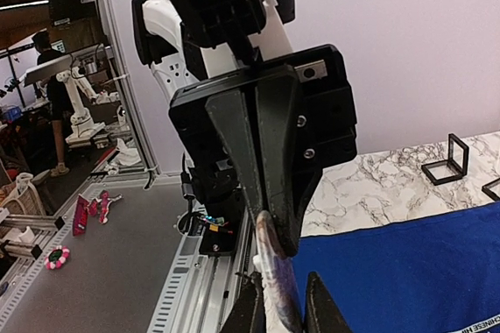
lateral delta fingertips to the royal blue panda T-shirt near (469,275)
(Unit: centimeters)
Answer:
Right: 27.1 centimeters.
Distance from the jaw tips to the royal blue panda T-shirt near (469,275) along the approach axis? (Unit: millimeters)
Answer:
About 151 millimeters.
